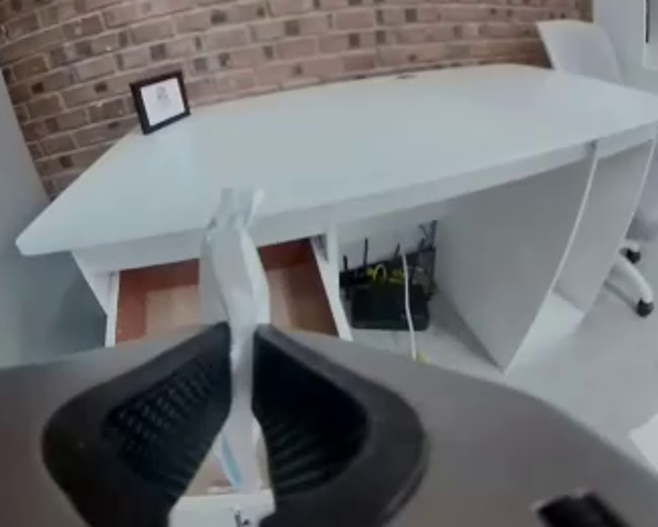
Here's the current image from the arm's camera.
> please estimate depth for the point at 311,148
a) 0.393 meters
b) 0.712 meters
a
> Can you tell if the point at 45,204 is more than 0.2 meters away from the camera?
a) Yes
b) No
a
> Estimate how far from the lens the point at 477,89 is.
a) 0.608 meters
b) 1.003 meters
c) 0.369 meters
a
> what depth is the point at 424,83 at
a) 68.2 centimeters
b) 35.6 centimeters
a
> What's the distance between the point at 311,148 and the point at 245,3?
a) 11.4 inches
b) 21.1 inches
b
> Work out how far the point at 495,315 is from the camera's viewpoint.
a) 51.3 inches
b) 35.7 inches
b
